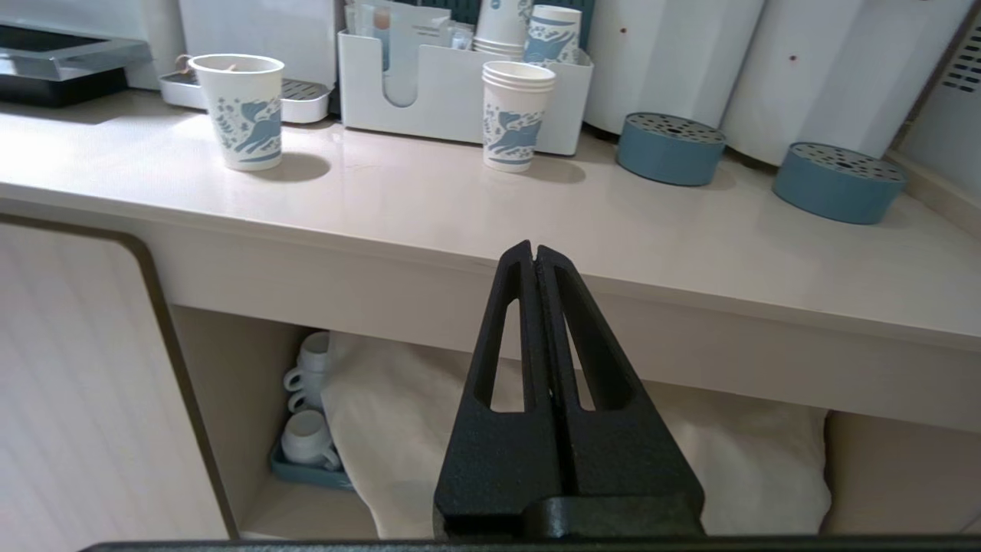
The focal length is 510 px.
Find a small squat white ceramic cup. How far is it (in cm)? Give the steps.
Pixel: (308, 441)
Endpoints: (296, 414), (315, 465)
Span in pixels = sqrt((315 - 296)^2 + (465 - 414)^2) = 54 px
Real span ≈ 7.9 cm
Distance from the camera = focal length * real span / span in pixels = 510 * 7.9 / 54 = 74.6 cm
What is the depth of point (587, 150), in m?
0.638
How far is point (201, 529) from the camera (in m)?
0.648
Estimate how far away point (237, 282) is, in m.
0.433
